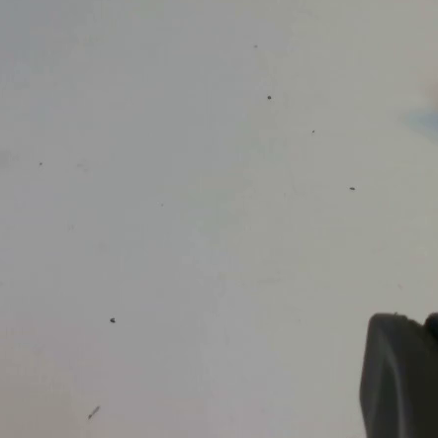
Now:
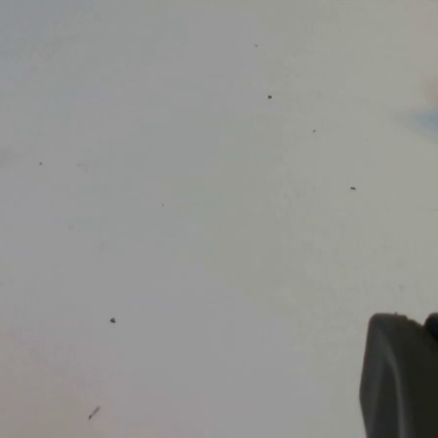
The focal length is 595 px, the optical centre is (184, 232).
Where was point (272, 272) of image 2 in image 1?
[270, 272]
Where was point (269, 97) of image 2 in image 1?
[268, 98]
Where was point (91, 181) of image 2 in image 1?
[90, 182]
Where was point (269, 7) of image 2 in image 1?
[268, 8]
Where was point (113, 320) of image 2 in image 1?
[112, 320]
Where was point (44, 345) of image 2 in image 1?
[43, 345]
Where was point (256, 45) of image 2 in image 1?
[255, 47]
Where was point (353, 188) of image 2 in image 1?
[352, 188]
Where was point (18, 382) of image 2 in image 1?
[16, 382]
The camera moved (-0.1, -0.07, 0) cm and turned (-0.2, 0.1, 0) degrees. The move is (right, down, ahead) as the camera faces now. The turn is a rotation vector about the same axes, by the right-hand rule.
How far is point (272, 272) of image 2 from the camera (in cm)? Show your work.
In image 1: (270, 272)
Lens distortion: small
With the camera's turn undone = (270, 272) rotated by (0.2, -0.1, 0) degrees = (269, 270)
Disparity in x = 269 - 272 = -3 px, too small to triangulate
Depth ≈ 30.3 cm
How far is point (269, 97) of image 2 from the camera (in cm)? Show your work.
In image 1: (268, 98)
Lens distortion: small
With the camera's turn undone = (268, 98) rotated by (0.2, -0.1, 0) degrees = (267, 96)
Disparity in x = 267 - 269 = -2 px, too small to triangulate
Depth ≈ 42.5 cm
